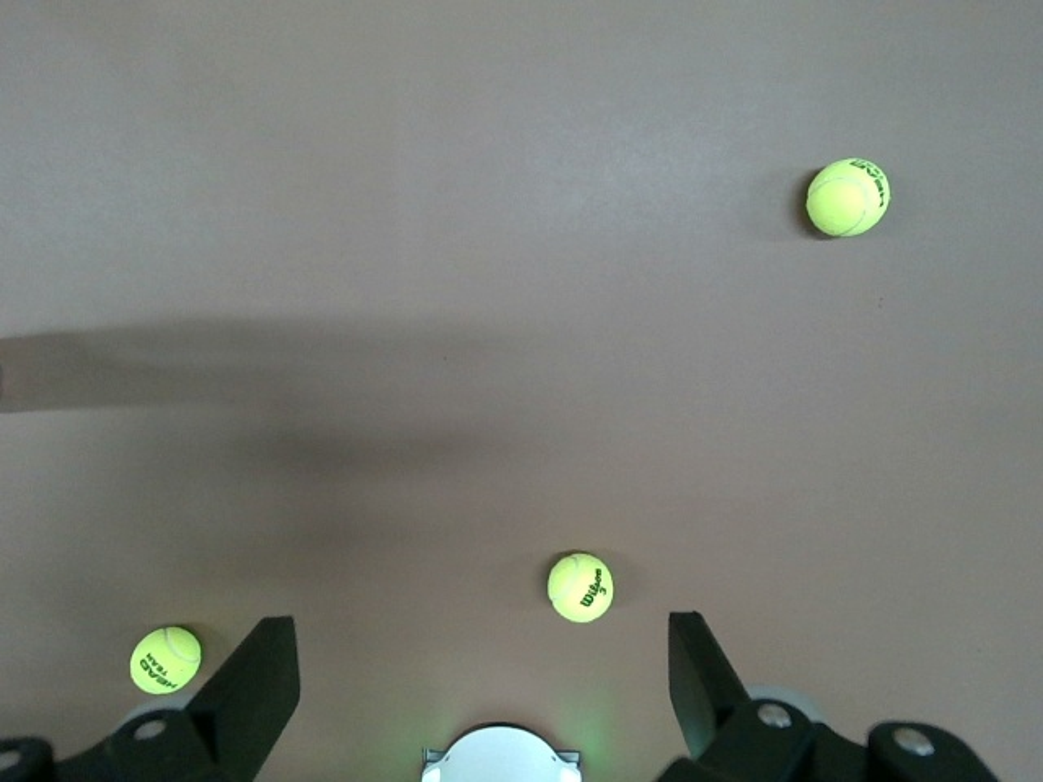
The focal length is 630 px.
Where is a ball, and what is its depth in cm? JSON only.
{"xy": [849, 194], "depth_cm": 53.8}
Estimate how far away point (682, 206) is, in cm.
59.7
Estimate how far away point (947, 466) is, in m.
0.655
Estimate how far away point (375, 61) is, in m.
0.572
